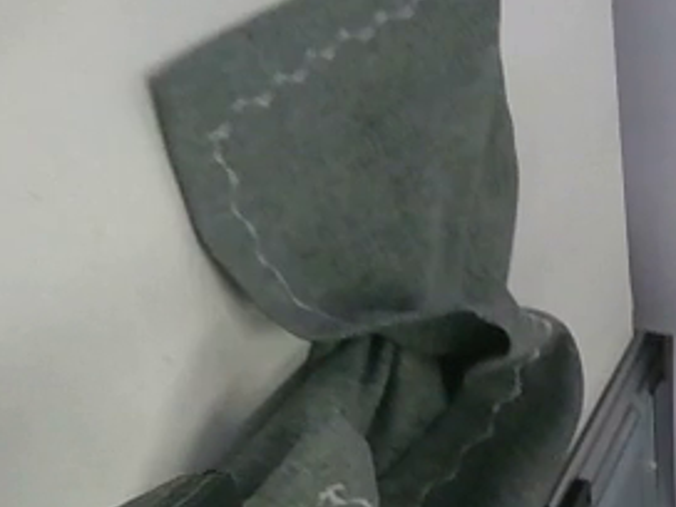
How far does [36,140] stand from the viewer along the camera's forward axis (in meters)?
0.257

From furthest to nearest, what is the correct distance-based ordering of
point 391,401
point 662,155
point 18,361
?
point 662,155 > point 391,401 > point 18,361

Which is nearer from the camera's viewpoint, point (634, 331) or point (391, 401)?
point (391, 401)

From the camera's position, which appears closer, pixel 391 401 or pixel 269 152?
pixel 269 152

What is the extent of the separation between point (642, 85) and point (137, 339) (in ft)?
1.751

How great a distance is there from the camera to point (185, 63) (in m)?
0.298

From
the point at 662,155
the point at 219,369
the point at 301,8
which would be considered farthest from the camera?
the point at 662,155

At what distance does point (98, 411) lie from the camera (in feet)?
0.902

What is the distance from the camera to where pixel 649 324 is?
31.13 inches

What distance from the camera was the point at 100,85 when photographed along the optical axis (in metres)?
0.274

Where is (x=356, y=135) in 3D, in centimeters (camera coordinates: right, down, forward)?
(0.8, -4.3, 37.5)

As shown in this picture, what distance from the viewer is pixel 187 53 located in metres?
0.302

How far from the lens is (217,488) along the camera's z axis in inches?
5.51

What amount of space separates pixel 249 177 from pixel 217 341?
5.4cm

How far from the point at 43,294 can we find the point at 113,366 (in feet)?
0.103

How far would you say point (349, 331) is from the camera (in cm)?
32.2

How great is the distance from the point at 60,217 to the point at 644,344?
610 mm

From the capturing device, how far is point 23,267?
25.3cm

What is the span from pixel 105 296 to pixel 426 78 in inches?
6.71

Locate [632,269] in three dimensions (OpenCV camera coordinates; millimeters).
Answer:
(241, 12, 779)

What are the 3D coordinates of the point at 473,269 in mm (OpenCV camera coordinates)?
(61, 7, 435)
